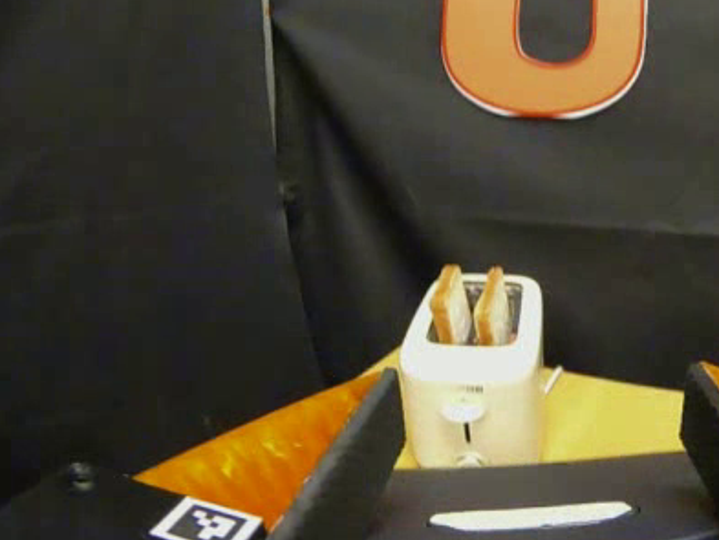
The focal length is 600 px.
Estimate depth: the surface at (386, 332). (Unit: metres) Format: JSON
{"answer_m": 0.922}
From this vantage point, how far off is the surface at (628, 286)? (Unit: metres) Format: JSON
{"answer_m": 0.693}
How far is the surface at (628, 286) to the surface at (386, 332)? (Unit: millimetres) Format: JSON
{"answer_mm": 386}
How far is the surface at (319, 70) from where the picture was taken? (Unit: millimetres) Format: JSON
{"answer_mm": 775}
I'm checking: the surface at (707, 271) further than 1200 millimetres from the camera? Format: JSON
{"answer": false}
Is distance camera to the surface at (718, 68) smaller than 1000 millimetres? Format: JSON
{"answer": true}
